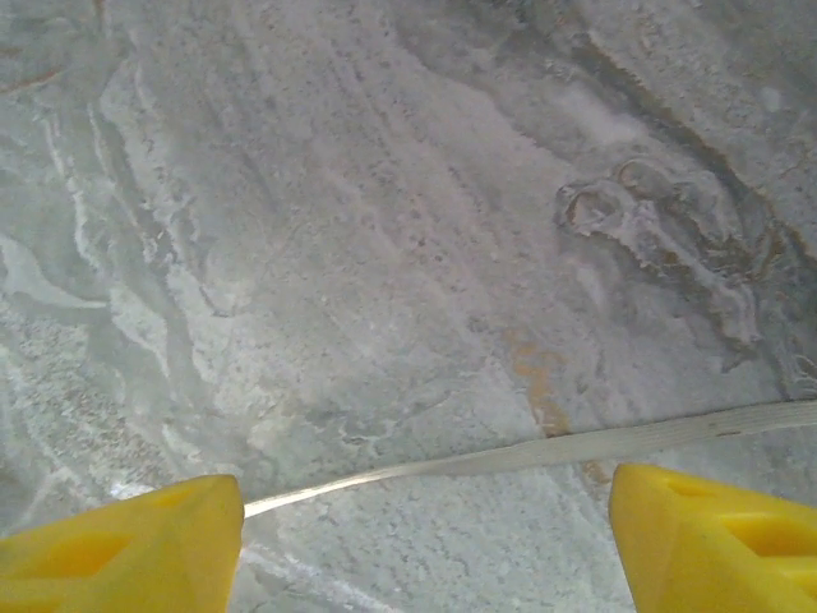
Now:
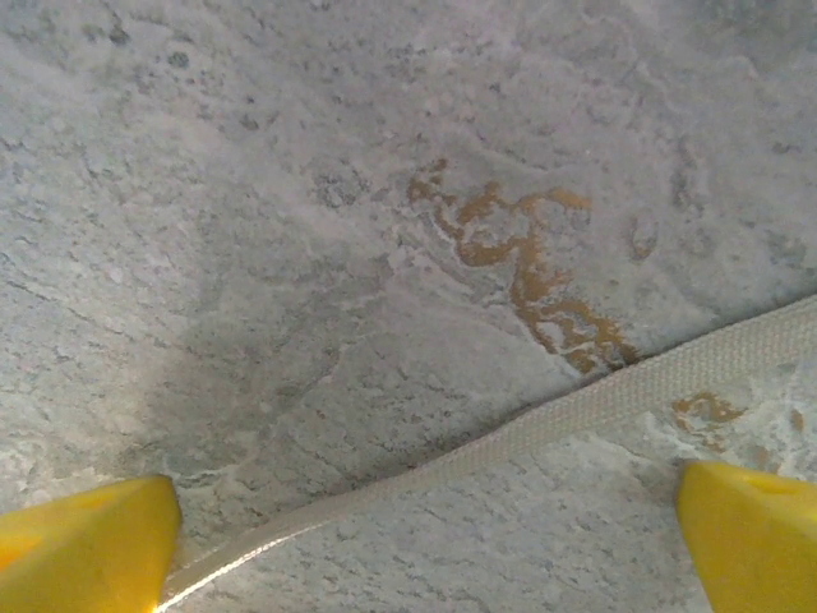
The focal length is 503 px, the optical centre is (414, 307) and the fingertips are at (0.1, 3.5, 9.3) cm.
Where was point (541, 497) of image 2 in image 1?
[514, 502]
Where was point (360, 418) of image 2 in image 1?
[447, 430]
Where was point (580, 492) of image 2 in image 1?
[533, 504]
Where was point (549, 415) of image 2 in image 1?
[532, 445]
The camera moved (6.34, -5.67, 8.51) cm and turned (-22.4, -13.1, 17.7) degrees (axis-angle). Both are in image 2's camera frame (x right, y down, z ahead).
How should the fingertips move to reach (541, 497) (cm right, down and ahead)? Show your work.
Match in image 1: (514, 502)
Lens distortion: small
With the camera's turn undone = (514, 502) rotated by (22.4, 13.1, -17.7) degrees = (658, 248)
Parallax in y = 248 − 497 = -249 px
Pixels from centre = 248 − 307 = -59 px
Depth = (focal length × move down − pixels from centre × move ahead) ÷ parallax = (503 × (-5.67) − (-59) × 8.51) ÷ (-249) = (-2852.01 − (-502.09)) ÷ (-249) = -2349.92 ÷ (-249) = 9.4 cm
Right of the camera = (x − centre x) × depth ÷ focal length = (541 − 414) × 9.4 ÷ 503 = 2.4 cm
Down from the camera = (y − centre y) × depth ÷ focal length = (497 − 307) × 9.4 ÷ 503 = 3.6 cm
Offset = (right, down, depth) − fingertips = (2.4, 3.6, 9.4) − (0.1, 3.5, 9.3) = (2.3, 0.1, 0.1) cm
Between the fingers? maybe
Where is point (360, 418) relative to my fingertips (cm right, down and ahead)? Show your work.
Match in image 1: (447, 430)
Lens distortion: small
With the camera's turn undone = (447, 430) rotated by (22.4, 13.1, -17.7) degrees = (571, 199)
Parallax in y = 199 − 418 = -219 px
Pixels from centre = 199 − 307 = -108 px
Depth = (focal length × move down − pixels from centre × move ahead) ÷ parallax = (503 × (-5.67) − (-108) × 8.51) ÷ (-219) = (-2852.01 − (-919.08)) ÷ (-219) = -1932.93 ÷ (-219) = 8.8 cm
Right of the camera = (x − centre x) × depth ÷ focal length = (360 − 414) × 8.8 ÷ 503 = -0.9 cm
Down from the camera = (y − centre y) × depth ÷ focal length = (418 − 307) × 8.8 ÷ 503 = 1.9 cm
Offset = (right, down, depth) − fingertips = (-0.9, 1.9, 8.8) − (0.1, 3.5, 9.3) = (-1.0, -1.6, -0.5) cm
Between the fingers? maybe
